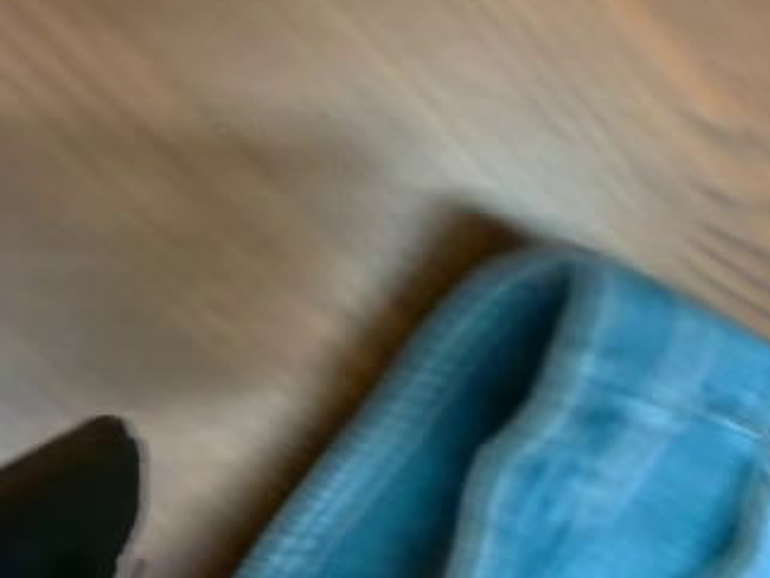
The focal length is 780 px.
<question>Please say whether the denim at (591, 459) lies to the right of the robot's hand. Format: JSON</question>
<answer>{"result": true}</answer>
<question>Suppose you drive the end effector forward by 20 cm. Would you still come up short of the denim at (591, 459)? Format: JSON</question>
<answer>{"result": false}</answer>
